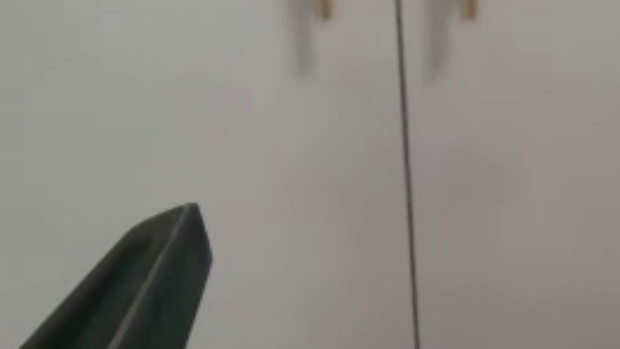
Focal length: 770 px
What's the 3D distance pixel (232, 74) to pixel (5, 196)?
176 millimeters
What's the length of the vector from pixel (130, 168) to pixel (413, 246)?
181 millimeters
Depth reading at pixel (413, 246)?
499 millimeters
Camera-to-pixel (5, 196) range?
513 millimeters
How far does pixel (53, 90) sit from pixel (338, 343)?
252 millimeters
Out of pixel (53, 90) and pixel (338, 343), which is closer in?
pixel (53, 90)
